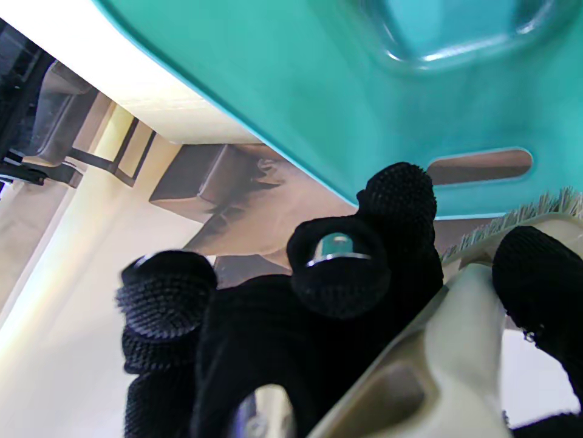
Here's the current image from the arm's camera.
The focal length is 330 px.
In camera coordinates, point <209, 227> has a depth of forty-three centimetres.
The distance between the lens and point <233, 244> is forty centimetres.
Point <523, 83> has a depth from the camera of twenty-four centimetres.
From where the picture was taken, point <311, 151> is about twenty-one centimetres away.
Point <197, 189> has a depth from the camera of forty-eight centimetres.
